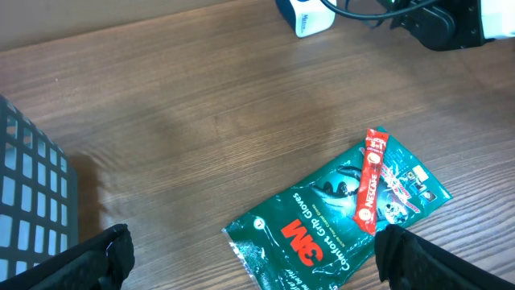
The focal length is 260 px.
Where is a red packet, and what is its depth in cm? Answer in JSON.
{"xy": [365, 218], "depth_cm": 34.2}
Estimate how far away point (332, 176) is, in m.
0.374
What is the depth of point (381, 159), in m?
0.375
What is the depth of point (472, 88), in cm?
46.3
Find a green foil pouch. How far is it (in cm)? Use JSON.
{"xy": [301, 245], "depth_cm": 32.8}
